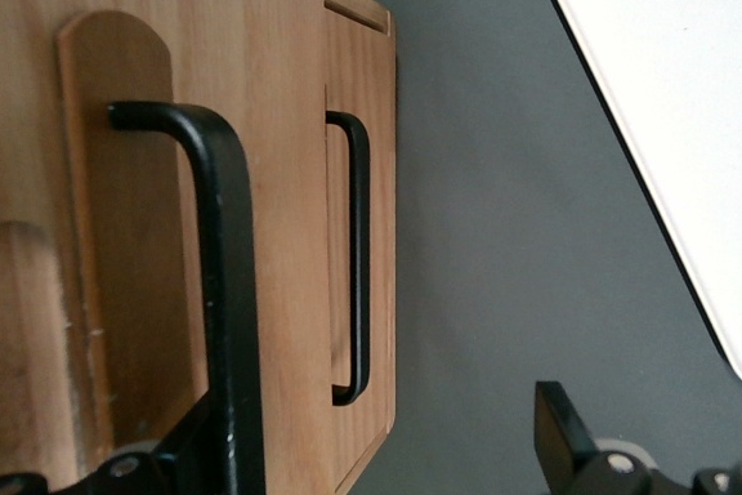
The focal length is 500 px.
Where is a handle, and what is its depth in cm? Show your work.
Pixel: (344, 395)
Edges: (347, 113), (353, 401)
Apparent size = √((353 − 347)² + (401 − 113)²) = 288 px
Actual size ≈ 16.8 cm
Distance = focal length × actual size / apparent size = 500 × 16.8 / 288 = 29.2 cm
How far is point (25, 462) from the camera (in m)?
0.117
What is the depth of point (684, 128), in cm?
32.5
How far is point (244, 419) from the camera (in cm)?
12.5
